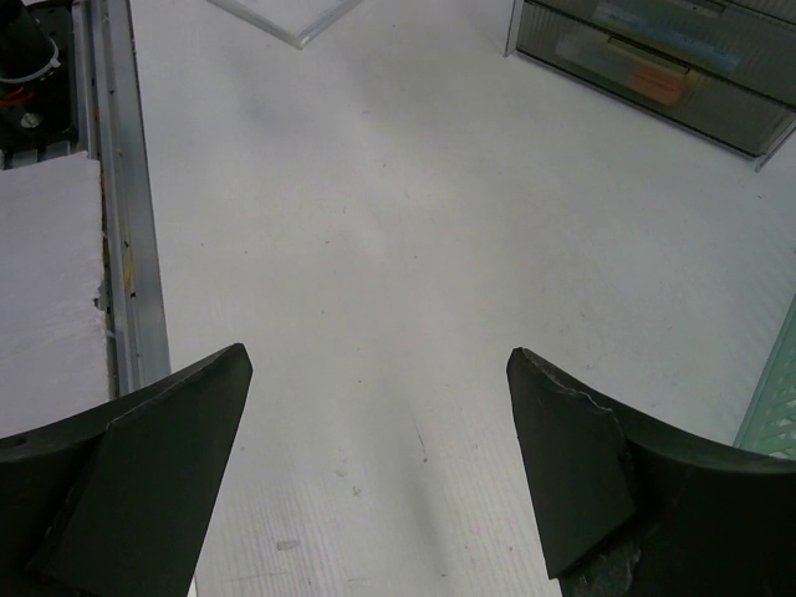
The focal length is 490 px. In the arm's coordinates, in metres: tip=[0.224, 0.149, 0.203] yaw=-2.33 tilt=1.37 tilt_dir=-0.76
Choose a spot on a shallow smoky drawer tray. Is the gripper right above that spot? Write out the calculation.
Shallow smoky drawer tray: pixel (717, 108)
Where the gripper would land: (390, 465)
Offset right in the image ~ 0.264 m
Offset up in the image ~ 0.272 m
Image right, in the arm's axes = (cos(yaw), sin(yaw)) = (cos(-2.33), sin(-2.33)) = (-0.688, -0.725)
Image up, in the arm's axes = (-sin(yaw), cos(yaw)) = (0.725, -0.688)
Move = offset right * image right + offset up * image up = 0.264 * (-0.688, -0.725) + 0.272 * (0.725, -0.688) = (0.016, -0.379) m
Target = tip + move = (0.224, 0.149) + (0.016, -0.379) = (0.240, -0.230) m
Length of the move = sqrt(0.016**2 + (-0.379)**2) = 0.379 m
Lined up (within 0.02 m)? 0.379 >= 0.02, so no
